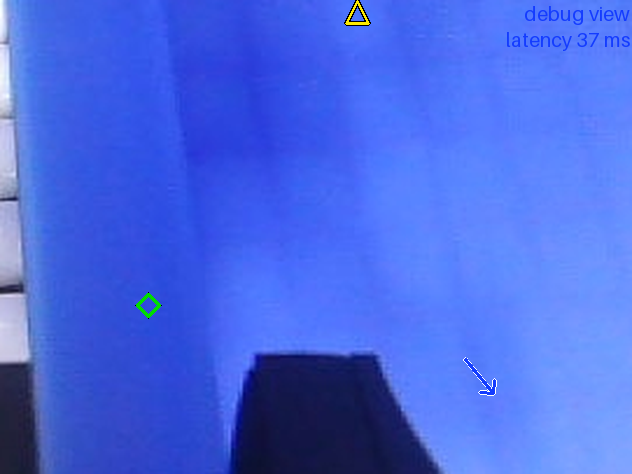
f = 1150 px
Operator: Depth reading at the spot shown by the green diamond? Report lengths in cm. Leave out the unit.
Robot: 9.3
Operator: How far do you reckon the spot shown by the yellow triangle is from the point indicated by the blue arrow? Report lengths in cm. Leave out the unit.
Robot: 9.8
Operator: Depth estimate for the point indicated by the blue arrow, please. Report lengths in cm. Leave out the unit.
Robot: 27.7
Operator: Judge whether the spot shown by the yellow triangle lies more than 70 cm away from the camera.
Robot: nope
